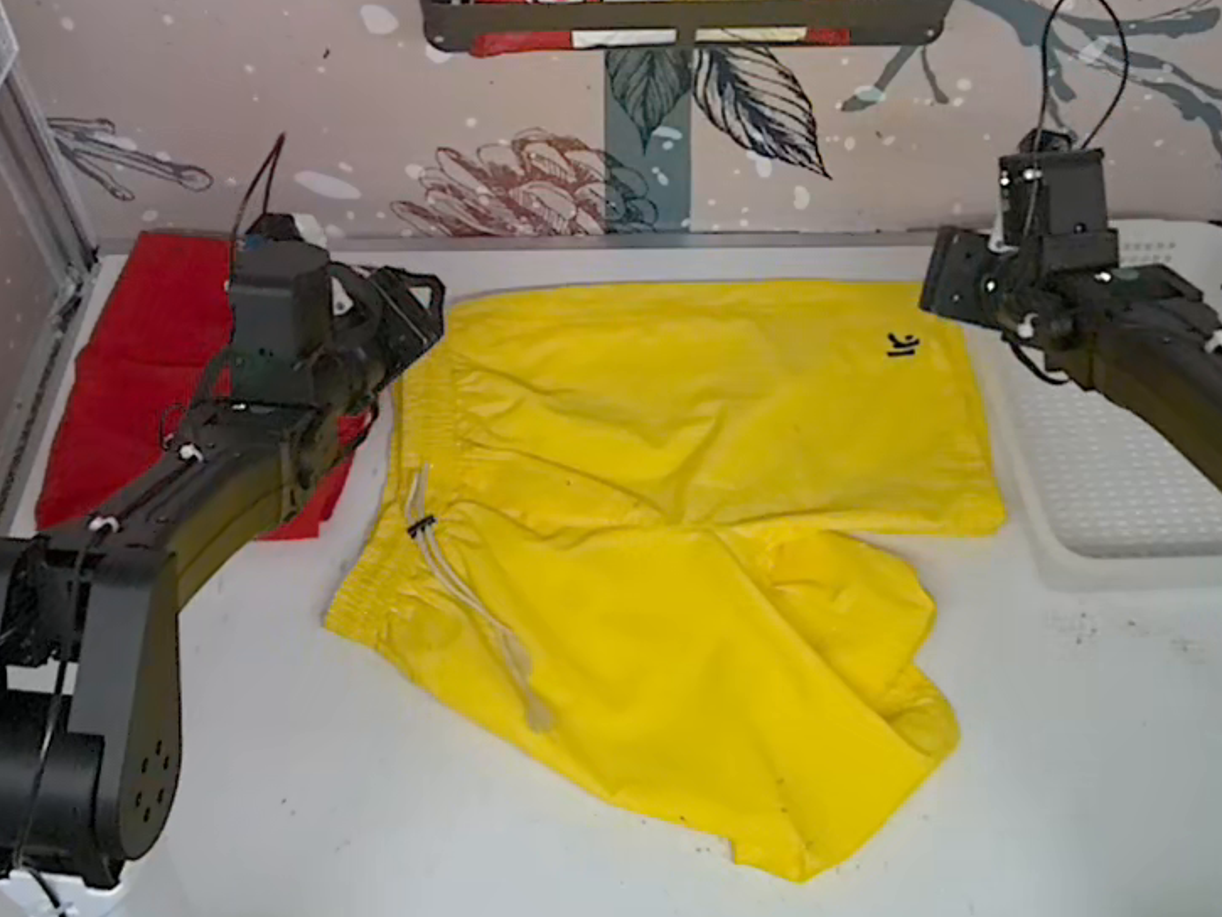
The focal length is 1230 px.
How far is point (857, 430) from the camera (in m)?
1.094
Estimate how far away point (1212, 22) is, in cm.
111.4
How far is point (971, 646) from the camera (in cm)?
95.3
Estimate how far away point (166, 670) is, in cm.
52.2
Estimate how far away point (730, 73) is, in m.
1.167
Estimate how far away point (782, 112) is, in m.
1.201
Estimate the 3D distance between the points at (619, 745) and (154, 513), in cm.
44.5
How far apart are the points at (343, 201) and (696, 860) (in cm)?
72.7
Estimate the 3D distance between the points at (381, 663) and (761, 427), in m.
0.381
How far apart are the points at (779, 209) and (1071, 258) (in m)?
0.522
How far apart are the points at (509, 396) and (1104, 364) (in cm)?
53.4
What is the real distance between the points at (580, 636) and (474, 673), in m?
0.090
